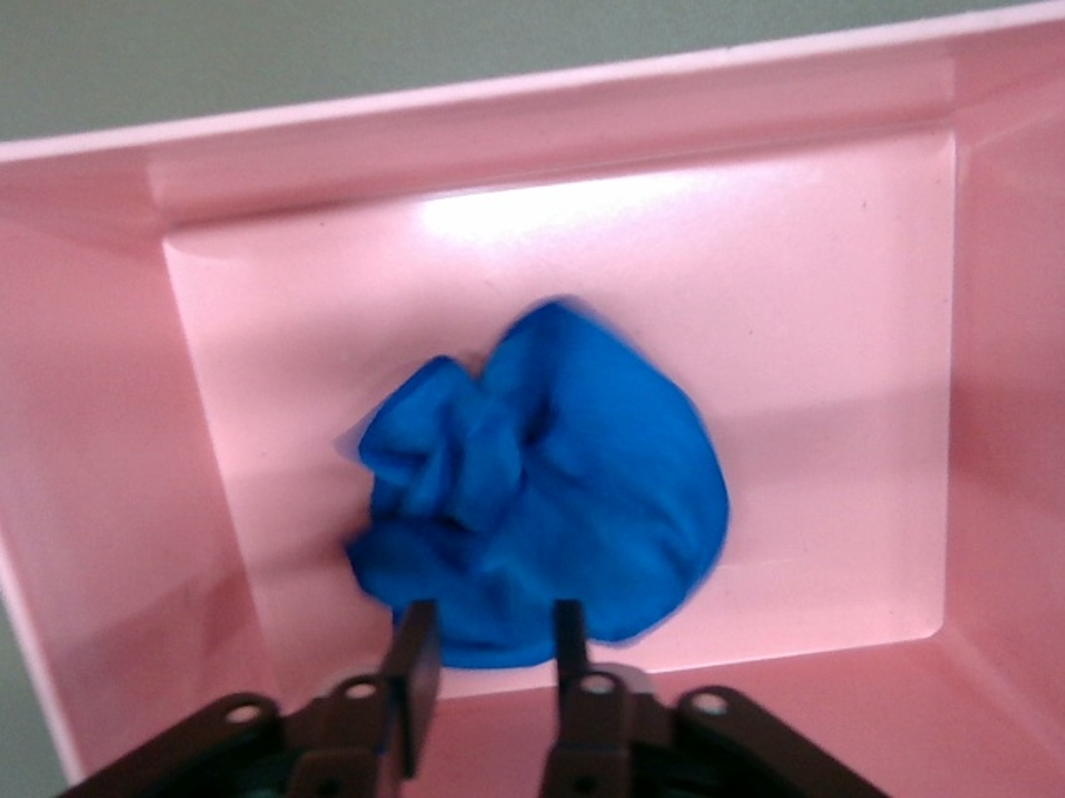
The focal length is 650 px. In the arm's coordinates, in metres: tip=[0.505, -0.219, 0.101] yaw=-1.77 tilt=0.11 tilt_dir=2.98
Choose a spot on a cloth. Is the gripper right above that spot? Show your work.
Cloth: pixel (556, 474)
Going straight down, the gripper lands at: (503, 518)
Error right in the image ≈ 0.019 m
Error up in the image ≈ 0.015 m
Image right, in the arm's axes = (cos(yaw), sin(yaw)) = (cos(-1.77), sin(-1.77)) = (-0.198, -0.980)
Image up, in the arm's axes = (-sin(yaw), cos(yaw)) = (0.980, -0.198)
Move = error right * image right + error up * image up = 0.019 * (-0.198, -0.980) + 0.015 * (0.980, -0.198) = (0.011, -0.022) m
Target = tip + move = (0.505, -0.219) + (0.011, -0.022) = (0.516, -0.241) m
Length of the move = sqrt(0.011^2 + (-0.022)^2) = 0.025 m
Lined up (within 0.02 m)? 0.025 >= 0.02, so no
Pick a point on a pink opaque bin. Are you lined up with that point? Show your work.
Pink opaque bin: pixel (819, 223)
Going straight down, the gripper lands at: (503, 518)
Error right in the image ≈ 0.121 m
Error up in the image ≈ 0.105 m
Image right, in the arm's axes = (cos(yaw), sin(yaw)) = (cos(-1.77), sin(-1.77)) = (-0.198, -0.980)
Image up, in the arm's axes = (-sin(yaw), cos(yaw)) = (0.980, -0.198)
Move = error right * image right + error up * image up = 0.121 * (-0.198, -0.980) + 0.105 * (0.980, -0.198) = (0.079, -0.139) m
Target = tip + move = (0.505, -0.219) + (0.079, -0.139) = (0.584, -0.358) m
Length of the move = sqrt(0.079^2 + (-0.139)^2) = 0.160 m
Lined up (within 0.02 m)? 0.160 >= 0.02, so no
